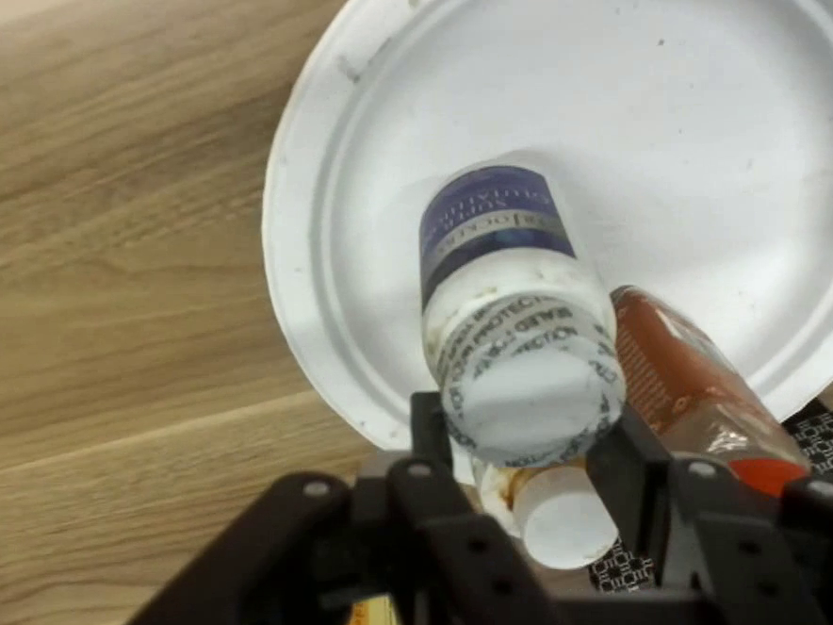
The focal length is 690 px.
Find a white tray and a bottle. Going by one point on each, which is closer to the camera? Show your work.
White tray: at (737, 119), depth ≈ 22.3 cm
Bottle: at (515, 300), depth ≈ 15.8 cm
Comparison: 15.8 < 22.3
Closer to the camera: bottle
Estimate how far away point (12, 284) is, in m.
0.250
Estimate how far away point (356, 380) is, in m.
0.257
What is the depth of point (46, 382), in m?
0.273
